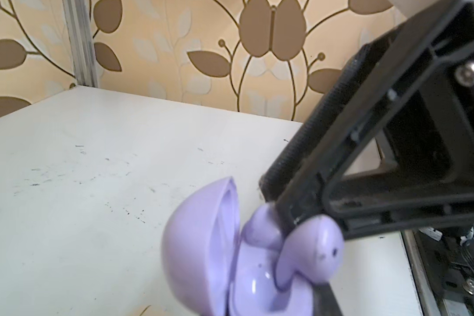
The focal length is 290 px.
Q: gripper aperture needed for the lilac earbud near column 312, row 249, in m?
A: 0.018
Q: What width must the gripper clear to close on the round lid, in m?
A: 0.021
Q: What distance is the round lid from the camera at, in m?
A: 0.076
